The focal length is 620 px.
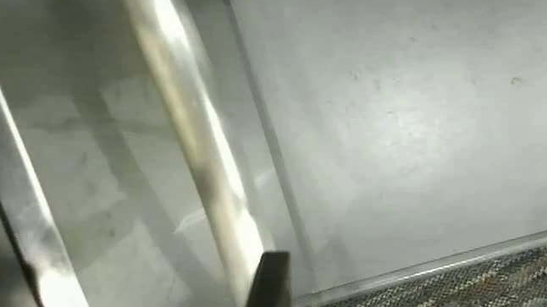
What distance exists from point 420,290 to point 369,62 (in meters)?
0.410

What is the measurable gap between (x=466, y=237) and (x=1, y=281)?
0.951m

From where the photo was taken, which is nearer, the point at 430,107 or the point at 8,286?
the point at 8,286

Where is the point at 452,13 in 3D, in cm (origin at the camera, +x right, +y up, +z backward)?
(28.5, 22.3, -98.4)

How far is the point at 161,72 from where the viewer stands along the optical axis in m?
0.248

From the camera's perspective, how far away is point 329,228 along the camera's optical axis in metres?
1.059

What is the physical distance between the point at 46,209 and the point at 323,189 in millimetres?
838

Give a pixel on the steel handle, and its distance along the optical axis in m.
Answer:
[185, 88], 0.249 m

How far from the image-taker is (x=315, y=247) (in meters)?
1.067

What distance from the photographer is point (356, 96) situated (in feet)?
3.337

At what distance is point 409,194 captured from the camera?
41.00 inches

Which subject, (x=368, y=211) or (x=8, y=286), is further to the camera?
(x=368, y=211)

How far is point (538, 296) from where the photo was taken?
106.6cm

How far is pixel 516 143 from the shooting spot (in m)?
1.017

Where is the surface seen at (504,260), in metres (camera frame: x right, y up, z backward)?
(0.409, -0.190, -1.055)

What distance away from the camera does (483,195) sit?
103.6 centimetres

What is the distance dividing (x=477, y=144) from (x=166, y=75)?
2.828 feet

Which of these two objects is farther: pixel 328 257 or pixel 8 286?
pixel 328 257
